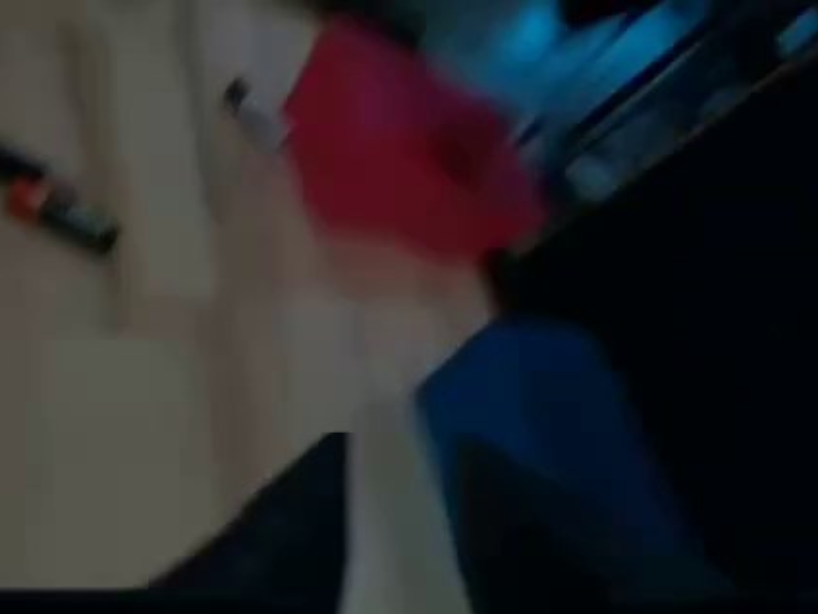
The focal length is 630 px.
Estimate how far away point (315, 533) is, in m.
0.068
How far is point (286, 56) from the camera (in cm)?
47.3
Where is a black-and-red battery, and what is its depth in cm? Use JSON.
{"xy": [45, 201], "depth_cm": 27.3}
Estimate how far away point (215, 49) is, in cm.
42.1
